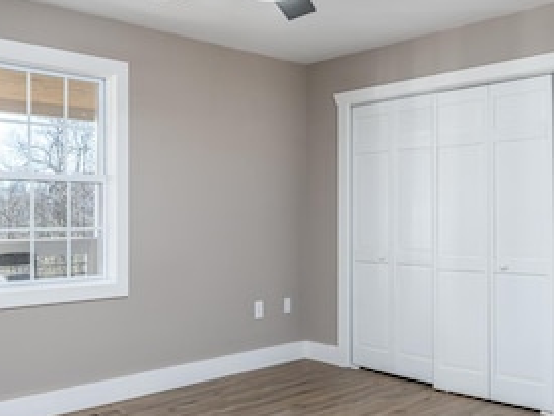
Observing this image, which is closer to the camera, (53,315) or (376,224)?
(53,315)

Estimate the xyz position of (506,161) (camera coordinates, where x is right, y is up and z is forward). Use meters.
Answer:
(1.55, 0.31, 4.35)

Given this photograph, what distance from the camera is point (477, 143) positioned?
450cm

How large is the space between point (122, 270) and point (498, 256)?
2.61 meters

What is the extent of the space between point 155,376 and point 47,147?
1806 millimetres

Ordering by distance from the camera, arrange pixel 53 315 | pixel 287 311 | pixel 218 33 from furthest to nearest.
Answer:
1. pixel 287 311
2. pixel 218 33
3. pixel 53 315

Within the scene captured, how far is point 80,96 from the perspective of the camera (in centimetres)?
424

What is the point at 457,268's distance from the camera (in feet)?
15.2

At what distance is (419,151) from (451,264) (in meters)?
0.90

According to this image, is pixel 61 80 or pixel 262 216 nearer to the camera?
pixel 61 80

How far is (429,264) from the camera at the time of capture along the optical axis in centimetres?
481

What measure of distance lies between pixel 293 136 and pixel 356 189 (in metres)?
0.76

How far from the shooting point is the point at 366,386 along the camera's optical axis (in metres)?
4.73

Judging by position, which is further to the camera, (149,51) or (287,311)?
(287,311)

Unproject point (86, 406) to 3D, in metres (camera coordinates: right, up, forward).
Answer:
(-1.28, -1.33, 4.08)

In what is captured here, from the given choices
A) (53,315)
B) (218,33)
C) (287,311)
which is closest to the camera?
(53,315)

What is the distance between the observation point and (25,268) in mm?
3963

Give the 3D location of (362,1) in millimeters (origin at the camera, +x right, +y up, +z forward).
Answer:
(527, 1296, 3972)

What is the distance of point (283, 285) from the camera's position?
5501mm

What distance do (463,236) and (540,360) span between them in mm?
970

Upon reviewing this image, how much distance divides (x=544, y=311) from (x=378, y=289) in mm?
1363

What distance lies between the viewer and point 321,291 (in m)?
5.53

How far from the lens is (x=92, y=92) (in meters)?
4.30
